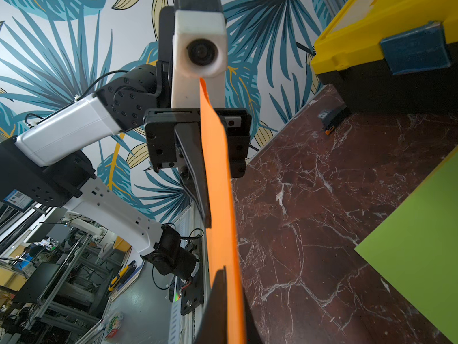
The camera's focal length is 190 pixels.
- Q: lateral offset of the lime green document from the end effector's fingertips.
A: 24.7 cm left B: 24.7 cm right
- B
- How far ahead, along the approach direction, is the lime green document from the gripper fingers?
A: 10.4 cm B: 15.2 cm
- A
